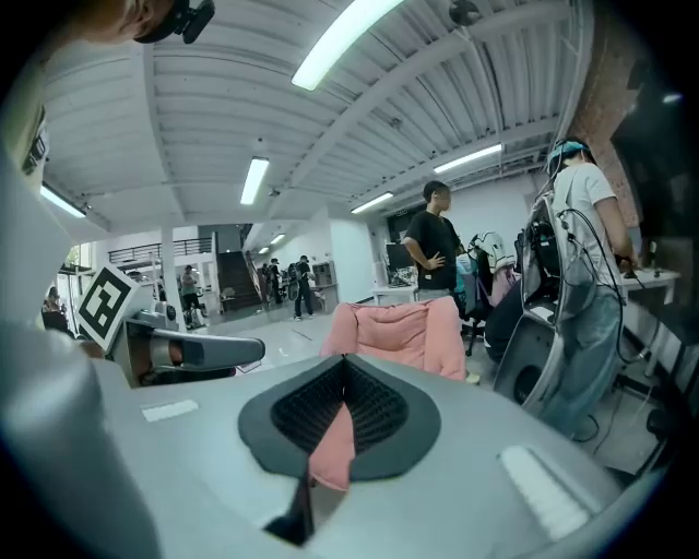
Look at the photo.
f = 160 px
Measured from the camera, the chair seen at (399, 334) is 74 cm away.
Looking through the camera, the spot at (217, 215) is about 301 cm away.
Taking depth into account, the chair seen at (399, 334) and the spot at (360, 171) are 313 cm apart.
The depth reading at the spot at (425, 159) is 258 cm.
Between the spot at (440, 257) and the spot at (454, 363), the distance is 83 cm.
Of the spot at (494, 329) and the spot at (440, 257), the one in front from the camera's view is the spot at (494, 329).
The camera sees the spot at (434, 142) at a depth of 208 cm.
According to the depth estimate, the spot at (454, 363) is 49 cm from the camera.
